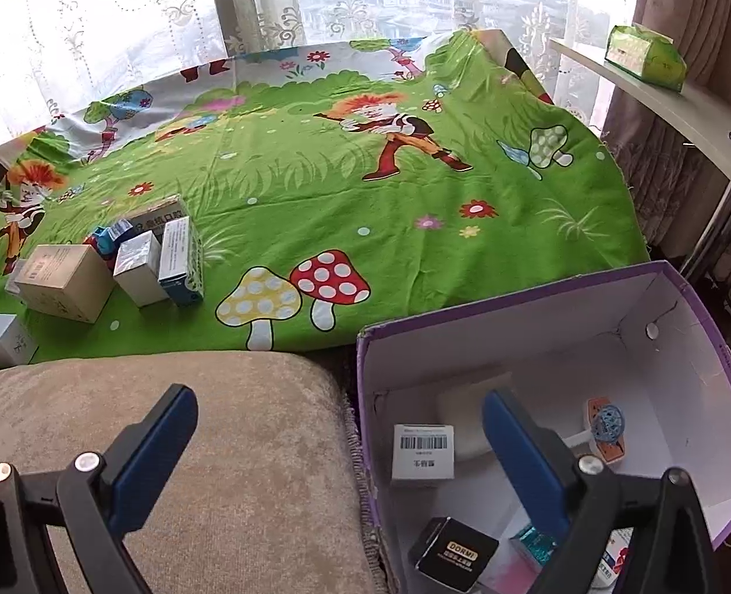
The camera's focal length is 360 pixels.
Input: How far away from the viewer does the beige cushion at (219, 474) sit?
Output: 127 mm
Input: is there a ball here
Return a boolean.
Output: false
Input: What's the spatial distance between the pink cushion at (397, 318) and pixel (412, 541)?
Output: This photo doesn't show any pink cushion.
